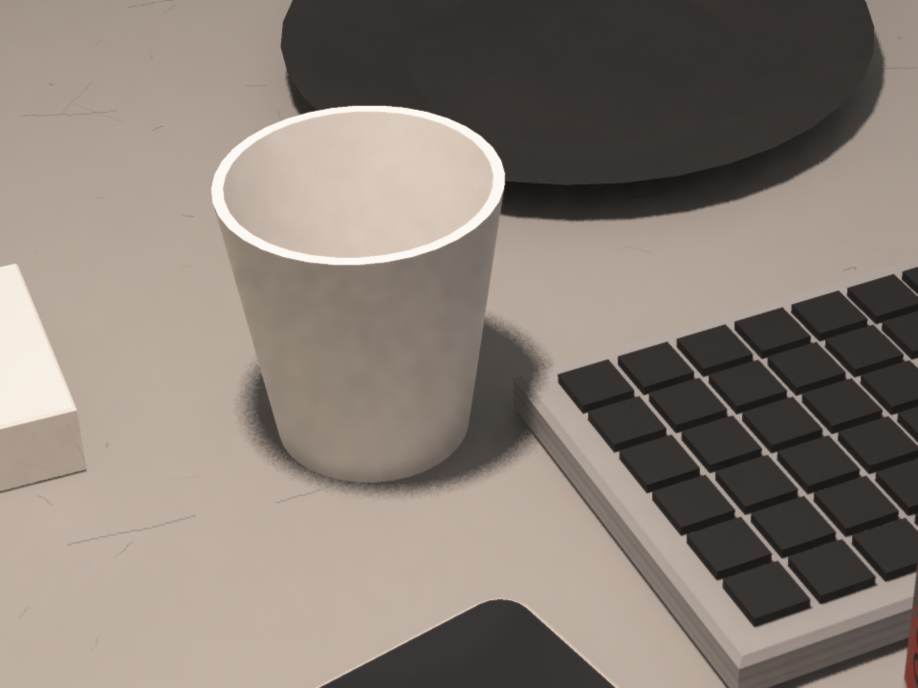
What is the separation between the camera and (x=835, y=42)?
32.07 inches

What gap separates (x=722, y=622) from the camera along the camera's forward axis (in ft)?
1.92

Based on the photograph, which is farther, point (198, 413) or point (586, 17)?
point (586, 17)

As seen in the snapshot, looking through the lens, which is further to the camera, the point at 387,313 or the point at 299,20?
the point at 299,20

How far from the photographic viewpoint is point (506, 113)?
803mm

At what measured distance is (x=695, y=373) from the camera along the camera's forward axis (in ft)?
2.19

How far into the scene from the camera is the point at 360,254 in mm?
676

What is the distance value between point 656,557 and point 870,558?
2.15 inches

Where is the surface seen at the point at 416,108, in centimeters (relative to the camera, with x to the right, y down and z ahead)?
(-1.5, -8.0, 80.1)

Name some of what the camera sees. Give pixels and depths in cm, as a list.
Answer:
- cup (364, 322): 61.0 cm

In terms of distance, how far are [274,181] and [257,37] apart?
216mm

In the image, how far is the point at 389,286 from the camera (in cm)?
60.2

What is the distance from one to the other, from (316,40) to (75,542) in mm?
253

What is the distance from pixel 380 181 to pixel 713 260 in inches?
4.95

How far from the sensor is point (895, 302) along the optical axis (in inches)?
27.01

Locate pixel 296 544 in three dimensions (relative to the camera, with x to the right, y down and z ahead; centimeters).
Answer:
(-4.4, 5.4, 63.4)

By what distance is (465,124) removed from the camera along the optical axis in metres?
0.80

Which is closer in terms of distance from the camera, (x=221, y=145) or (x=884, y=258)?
(x=884, y=258)
